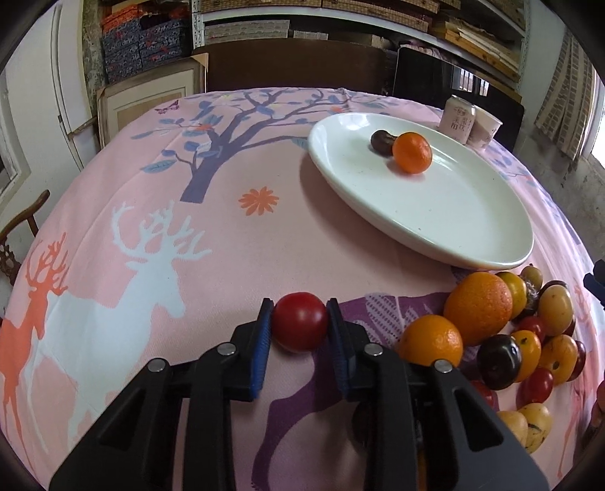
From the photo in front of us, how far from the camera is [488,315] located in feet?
0.288

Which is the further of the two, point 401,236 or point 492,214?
point 492,214

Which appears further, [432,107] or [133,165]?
[432,107]

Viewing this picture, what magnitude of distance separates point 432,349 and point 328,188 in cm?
15.3

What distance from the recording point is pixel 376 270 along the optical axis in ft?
0.485

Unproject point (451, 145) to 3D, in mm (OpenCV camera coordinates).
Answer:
(213, -145, 251)

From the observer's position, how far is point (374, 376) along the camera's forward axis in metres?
0.068

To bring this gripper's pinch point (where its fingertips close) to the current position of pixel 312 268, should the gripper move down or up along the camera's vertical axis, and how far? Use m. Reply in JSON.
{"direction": "up", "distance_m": 0.023}

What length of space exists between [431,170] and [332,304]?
0.221 metres

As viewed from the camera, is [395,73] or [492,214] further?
[395,73]

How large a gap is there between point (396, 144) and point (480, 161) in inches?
5.94

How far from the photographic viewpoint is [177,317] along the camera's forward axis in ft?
0.387

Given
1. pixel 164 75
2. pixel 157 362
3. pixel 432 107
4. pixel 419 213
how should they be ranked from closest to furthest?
pixel 157 362 < pixel 419 213 < pixel 432 107 < pixel 164 75

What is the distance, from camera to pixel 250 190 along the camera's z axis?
0.192 metres

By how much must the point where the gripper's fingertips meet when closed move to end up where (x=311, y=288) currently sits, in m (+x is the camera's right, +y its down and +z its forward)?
(0.008, -0.011, 0.007)

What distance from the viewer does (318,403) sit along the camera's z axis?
0.096 meters

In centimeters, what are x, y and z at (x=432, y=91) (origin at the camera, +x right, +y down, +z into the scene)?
(145.0, -170.7, 177.5)

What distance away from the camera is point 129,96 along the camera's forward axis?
709 mm

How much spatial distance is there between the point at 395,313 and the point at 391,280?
24 mm

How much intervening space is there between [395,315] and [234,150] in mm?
227

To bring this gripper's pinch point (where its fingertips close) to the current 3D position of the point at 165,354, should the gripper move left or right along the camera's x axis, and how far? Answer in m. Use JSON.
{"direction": "left", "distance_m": 0.073}

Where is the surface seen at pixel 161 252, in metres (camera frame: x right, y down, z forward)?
(-0.098, 0.003, 0.145)

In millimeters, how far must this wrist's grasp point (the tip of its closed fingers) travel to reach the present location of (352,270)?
44

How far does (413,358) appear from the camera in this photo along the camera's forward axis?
91 mm

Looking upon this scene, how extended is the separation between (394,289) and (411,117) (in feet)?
1.368

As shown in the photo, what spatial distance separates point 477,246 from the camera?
0.522 ft

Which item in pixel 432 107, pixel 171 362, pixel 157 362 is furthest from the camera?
pixel 432 107
